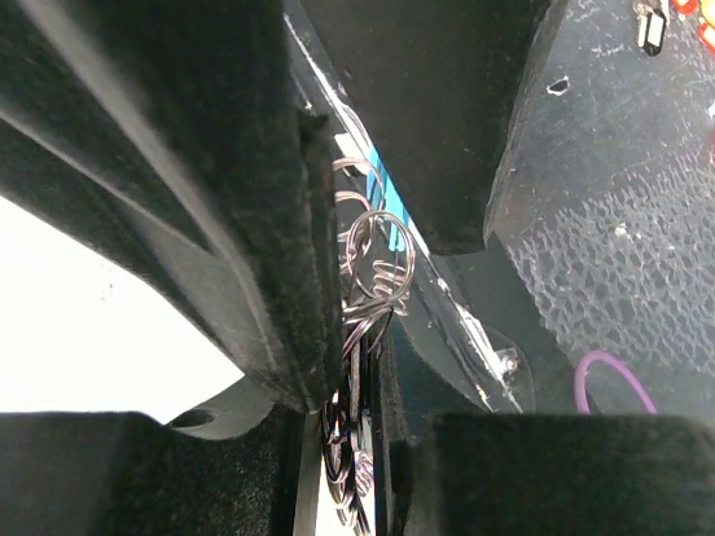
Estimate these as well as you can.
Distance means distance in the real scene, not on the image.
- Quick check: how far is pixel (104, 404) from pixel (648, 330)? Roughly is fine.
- Estimated: 42 centimetres.
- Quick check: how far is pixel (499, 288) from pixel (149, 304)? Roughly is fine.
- Estimated: 25 centimetres.
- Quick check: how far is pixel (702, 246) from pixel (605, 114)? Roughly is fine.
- Estimated: 16 centimetres.
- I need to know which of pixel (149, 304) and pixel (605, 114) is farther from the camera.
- Pixel (605, 114) is more distant.
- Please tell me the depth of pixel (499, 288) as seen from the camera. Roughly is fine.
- Pixel (499, 288) sits about 39 centimetres away.
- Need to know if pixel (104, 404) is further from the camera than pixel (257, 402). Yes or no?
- yes
